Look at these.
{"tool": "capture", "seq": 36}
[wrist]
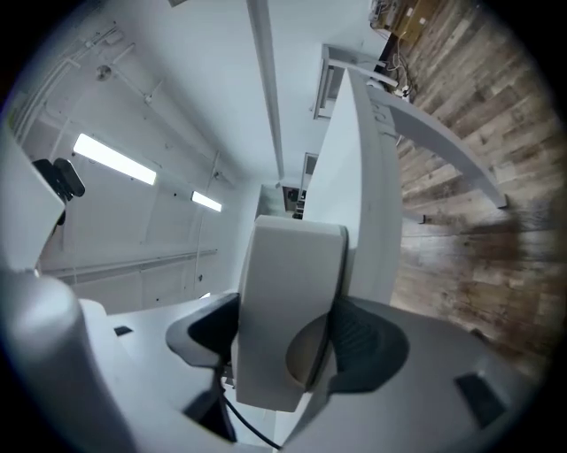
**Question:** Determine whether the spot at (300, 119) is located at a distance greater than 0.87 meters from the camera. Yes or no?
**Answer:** Yes.

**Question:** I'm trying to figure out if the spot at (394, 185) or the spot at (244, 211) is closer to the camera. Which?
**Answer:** The spot at (394, 185).

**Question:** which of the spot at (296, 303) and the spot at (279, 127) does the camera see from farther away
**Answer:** The spot at (279, 127).

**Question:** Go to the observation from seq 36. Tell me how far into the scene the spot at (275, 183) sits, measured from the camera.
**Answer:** 4.60 meters.

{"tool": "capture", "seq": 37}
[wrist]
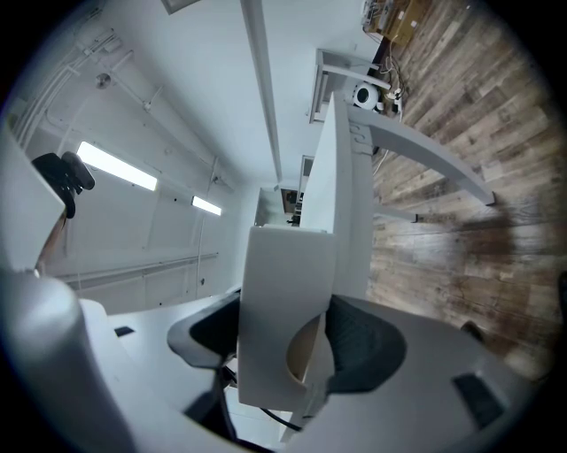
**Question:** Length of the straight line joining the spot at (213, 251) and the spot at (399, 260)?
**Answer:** 4.83 meters.

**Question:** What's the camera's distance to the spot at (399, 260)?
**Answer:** 0.78 meters.

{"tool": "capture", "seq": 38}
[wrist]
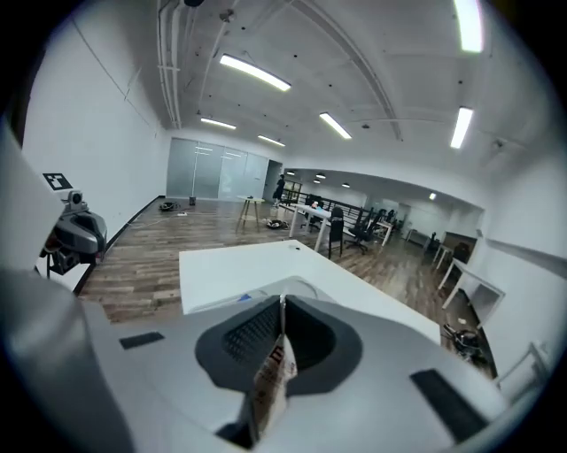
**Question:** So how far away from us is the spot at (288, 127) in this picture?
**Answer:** 4.65 meters.

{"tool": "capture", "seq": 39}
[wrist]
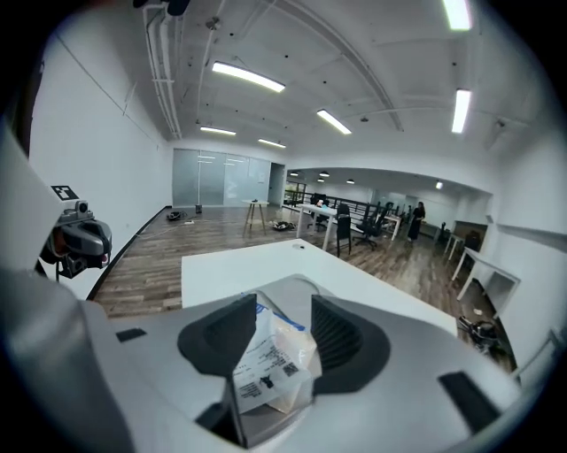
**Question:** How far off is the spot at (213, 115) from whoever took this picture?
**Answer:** 3.58 meters.

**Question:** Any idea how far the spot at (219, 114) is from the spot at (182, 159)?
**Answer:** 2.11 meters.

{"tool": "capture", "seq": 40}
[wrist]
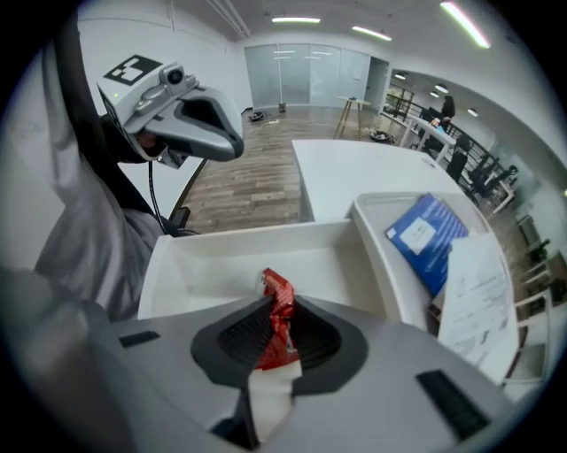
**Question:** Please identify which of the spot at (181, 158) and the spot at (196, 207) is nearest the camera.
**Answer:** The spot at (181, 158).

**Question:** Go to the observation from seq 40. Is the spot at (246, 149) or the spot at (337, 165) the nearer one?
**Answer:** The spot at (337, 165).

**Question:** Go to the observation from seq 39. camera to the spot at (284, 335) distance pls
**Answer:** 0.14 meters.

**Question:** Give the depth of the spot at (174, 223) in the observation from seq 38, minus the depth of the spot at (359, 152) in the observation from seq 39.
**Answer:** -1.35 meters.

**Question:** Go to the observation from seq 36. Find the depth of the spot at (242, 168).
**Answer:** 3.91 meters.

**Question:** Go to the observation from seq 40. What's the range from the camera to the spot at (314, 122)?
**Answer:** 2.61 meters.

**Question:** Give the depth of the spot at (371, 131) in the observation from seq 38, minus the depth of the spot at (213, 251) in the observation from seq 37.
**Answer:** -1.24 meters.

